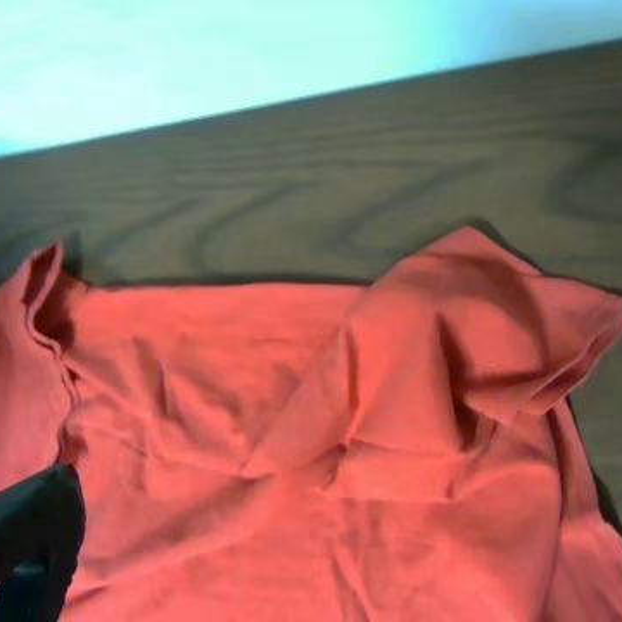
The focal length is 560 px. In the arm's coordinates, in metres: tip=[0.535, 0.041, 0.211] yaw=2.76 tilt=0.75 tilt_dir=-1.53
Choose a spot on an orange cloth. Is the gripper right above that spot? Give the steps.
Orange cloth: at (332, 469)
Spot straight below the gripper: (502, 472)
Error right in the image ≈ -0.090 m
Error up in the image ≈ -0.001 m
Image right, in the arm's axes = (cos(yaw), sin(yaw)) = (cos(2.76), sin(2.76)) = (-0.928, 0.372)
Image up, in the arm's axes = (-sin(yaw), cos(yaw)) = (-0.372, -0.928)
Move = error right × image right + error up × image up = -0.090 × (-0.928, 0.372) + (-0.001) × (-0.372, -0.928) = (0.084, -0.033) m
Goal = tip + move = (0.535, 0.041) + (0.084, -0.033) = (0.619, 0.008) m
Distance to move = √(0.084² + (-0.033)²) = 0.090 m
Lined up (within 0.02 m)? 0.090 ≥ 0.02, so no
